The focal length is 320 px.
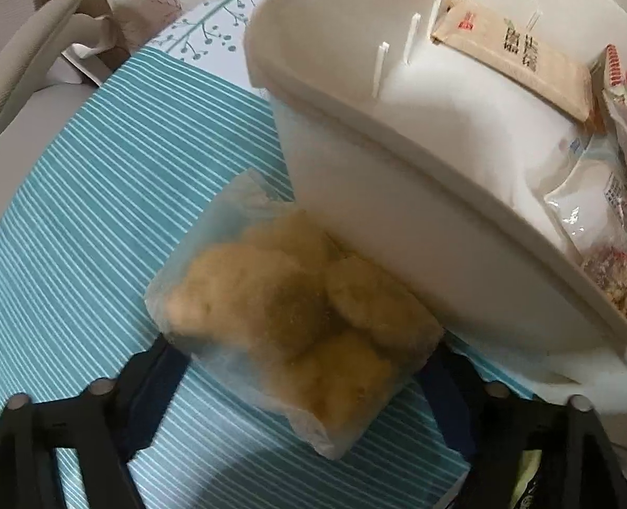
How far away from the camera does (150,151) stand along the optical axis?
12.3 centimetres

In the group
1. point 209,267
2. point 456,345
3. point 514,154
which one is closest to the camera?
point 209,267

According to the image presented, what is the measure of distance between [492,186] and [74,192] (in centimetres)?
18.8

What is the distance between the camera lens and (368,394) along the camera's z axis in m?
0.082

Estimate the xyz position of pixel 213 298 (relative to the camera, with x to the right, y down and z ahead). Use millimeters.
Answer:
(-27, 12, 86)

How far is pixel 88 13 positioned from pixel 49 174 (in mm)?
366

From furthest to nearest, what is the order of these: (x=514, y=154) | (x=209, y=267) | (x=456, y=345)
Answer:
(x=514, y=154)
(x=456, y=345)
(x=209, y=267)

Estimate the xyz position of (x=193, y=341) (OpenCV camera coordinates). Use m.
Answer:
(-0.034, 0.025, 0.086)

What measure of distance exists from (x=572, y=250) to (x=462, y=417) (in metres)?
0.111

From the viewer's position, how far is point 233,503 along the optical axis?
92mm

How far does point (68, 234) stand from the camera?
112 mm

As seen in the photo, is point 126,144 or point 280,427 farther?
point 126,144

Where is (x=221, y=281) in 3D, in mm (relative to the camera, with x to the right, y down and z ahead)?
(-25, 8, 87)

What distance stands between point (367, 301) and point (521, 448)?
0.057m

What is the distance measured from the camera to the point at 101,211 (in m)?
0.115

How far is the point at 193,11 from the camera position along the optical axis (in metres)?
0.149

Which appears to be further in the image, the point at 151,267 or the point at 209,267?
the point at 151,267

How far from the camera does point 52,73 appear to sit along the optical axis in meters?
0.334

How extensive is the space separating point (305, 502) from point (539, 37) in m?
0.321

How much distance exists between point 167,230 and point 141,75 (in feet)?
0.305

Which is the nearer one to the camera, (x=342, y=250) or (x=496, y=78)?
(x=342, y=250)

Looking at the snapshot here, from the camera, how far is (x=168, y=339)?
0.289ft

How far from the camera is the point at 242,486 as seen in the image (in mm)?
95
